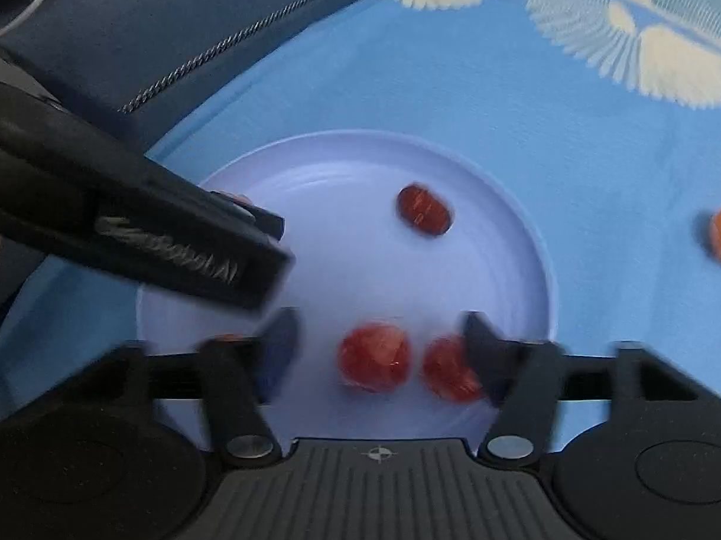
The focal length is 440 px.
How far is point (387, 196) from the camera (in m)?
0.258
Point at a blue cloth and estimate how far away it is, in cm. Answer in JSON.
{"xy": [592, 150], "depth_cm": 30.2}
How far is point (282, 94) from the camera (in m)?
0.321
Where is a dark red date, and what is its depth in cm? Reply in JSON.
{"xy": [424, 210], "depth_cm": 24.0}
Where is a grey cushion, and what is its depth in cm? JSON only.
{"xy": [196, 15], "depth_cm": 28.0}
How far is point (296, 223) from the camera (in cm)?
24.6
